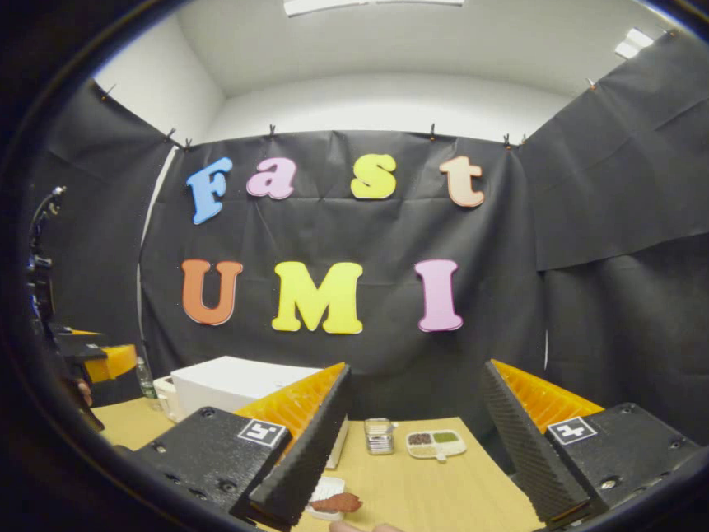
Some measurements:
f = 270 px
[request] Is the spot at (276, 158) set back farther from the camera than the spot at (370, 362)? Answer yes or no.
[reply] yes
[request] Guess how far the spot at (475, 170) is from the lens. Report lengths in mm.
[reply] 1007 mm
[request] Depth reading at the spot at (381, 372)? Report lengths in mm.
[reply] 903 mm
